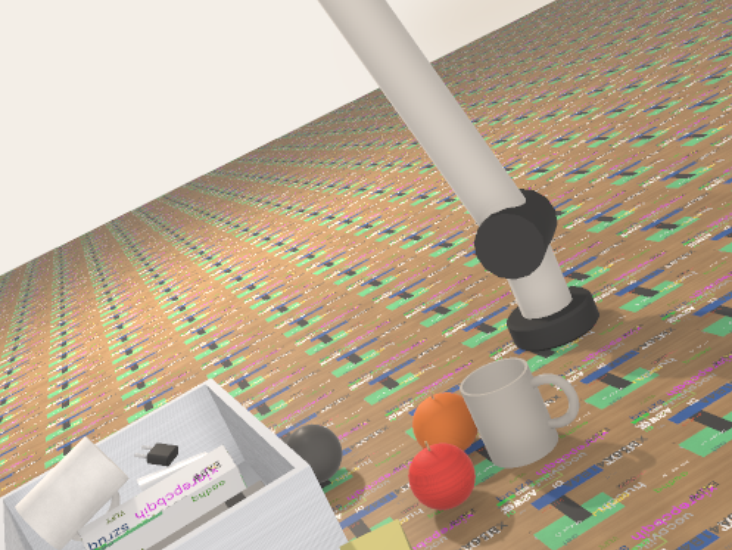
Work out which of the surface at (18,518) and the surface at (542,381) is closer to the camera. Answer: surface at (542,381)
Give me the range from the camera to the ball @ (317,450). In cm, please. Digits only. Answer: 104.6
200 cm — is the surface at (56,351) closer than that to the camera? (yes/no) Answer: no
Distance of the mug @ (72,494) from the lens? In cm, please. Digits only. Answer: 96.1
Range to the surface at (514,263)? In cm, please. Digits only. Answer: 112.9
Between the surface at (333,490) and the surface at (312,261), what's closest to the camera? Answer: surface at (333,490)
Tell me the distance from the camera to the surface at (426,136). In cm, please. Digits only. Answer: 111.7
